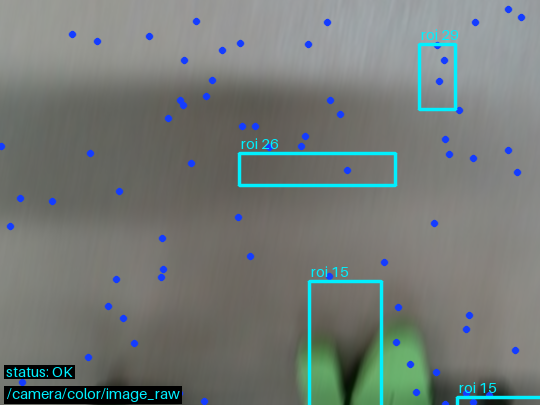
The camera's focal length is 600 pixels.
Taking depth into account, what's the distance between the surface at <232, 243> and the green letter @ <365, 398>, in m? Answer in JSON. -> {"estimate_m": 0.047}
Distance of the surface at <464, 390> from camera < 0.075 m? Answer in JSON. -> {"estimate": false}
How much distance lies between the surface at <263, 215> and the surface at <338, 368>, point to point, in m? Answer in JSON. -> {"estimate_m": 0.041}
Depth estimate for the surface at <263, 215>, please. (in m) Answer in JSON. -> {"estimate_m": 0.138}
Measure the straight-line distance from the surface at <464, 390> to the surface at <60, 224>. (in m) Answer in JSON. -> {"estimate_m": 0.104}
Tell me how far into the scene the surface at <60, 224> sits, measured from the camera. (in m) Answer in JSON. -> {"estimate_m": 0.142}
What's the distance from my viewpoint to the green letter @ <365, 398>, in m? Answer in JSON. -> {"estimate_m": 0.137}
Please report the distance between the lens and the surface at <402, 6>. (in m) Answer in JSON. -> {"estimate_m": 0.126}
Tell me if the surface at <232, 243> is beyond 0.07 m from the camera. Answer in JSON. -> {"estimate": true}
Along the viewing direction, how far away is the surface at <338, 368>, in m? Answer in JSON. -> {"estimate_m": 0.141}
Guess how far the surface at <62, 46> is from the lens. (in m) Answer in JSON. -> {"estimate_m": 0.134}
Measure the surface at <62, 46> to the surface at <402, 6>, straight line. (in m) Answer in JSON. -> {"estimate_m": 0.075}
